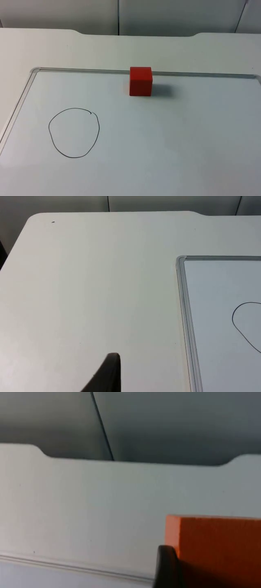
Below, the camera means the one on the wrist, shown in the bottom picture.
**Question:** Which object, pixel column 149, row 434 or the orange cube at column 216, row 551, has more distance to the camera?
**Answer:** pixel column 149, row 434

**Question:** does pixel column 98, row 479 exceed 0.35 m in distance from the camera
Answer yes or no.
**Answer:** yes

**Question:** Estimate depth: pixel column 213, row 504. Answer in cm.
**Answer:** 42.1 cm

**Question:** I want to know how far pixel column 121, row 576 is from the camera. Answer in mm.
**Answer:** 386 mm

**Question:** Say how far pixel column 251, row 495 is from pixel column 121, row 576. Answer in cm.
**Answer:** 25.3 cm

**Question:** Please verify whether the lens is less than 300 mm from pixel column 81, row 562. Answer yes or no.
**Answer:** no

